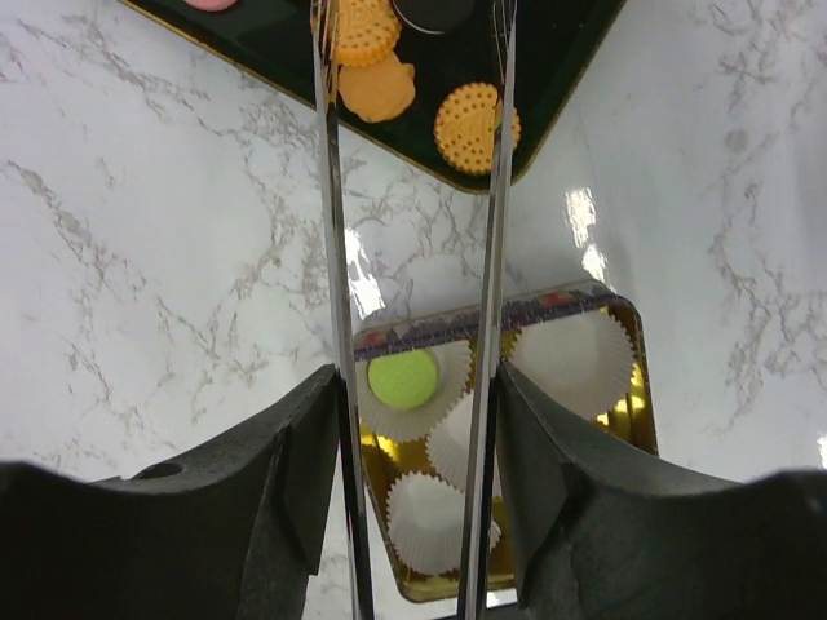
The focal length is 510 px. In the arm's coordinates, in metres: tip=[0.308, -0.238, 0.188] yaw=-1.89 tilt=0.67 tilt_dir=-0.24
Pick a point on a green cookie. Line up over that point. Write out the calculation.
Green cookie: pixel (403, 380)
Where the gripper would land: (435, 284)
Gap right in the image ≈ -0.019 m
Gap up in the image ≈ -0.060 m
Image right, in the arm's axes = (cos(yaw), sin(yaw)) = (cos(-1.89), sin(-1.89)) = (-0.314, -0.949)
Image up, in the arm's axes = (-sin(yaw), cos(yaw)) = (0.949, -0.314)
Move = gap right × image right + gap up × image up = -0.019 × (-0.314, -0.949) + (-0.060) × (0.949, -0.314) = (-0.051, 0.037) m
Target = tip + move = (0.308, -0.238) + (-0.051, 0.037) = (0.257, -0.201) m
Distance to move = √((-0.051)² + 0.037²) = 0.063 m
Lined up before the move (within 0.02 m)? 0.063 ≥ 0.02, so no
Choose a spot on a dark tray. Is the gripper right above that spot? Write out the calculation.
Dark tray: pixel (262, 35)
Where the gripper would land: (435, 284)
Gap right in the image ≈ -0.098 m
Gap up in the image ≈ 0.144 m
Image right, in the arm's axes = (cos(yaw), sin(yaw)) = (cos(-1.89), sin(-1.89)) = (-0.314, -0.949)
Image up, in the arm's axes = (-sin(yaw), cos(yaw)) = (0.949, -0.314)
Move = gap right × image right + gap up × image up = -0.098 × (-0.314, -0.949) + 0.144 × (0.949, -0.314) = (0.167, 0.048) m
Target = tip + move = (0.308, -0.238) + (0.167, 0.048) = (0.475, -0.190) m
Distance to move = √(0.167² + 0.048²) = 0.174 m
Lined up (within 0.02 m)? 0.174 ≥ 0.02, so no
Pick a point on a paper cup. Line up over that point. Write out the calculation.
Paper cup: pixel (427, 506)
Where the gripper would land: (435, 284)
Gap right in the image ≈ -0.004 m
Gap up in the image ≈ -0.140 m
Image right, in the arm's axes = (cos(yaw), sin(yaw)) = (cos(-1.89), sin(-1.89)) = (-0.314, -0.949)
Image up, in the arm's axes = (-sin(yaw), cos(yaw)) = (0.949, -0.314)
Move = gap right × image right + gap up × image up = -0.004 × (-0.314, -0.949) + (-0.140) × (0.949, -0.314) = (-0.132, 0.048) m
Target = tip + move = (0.308, -0.238) + (-0.132, 0.048) = (0.176, -0.190) m
Distance to move = √((-0.132)² + 0.048²) = 0.140 m
Lined up before the move (within 0.02 m)? 0.140 ≥ 0.02, so no
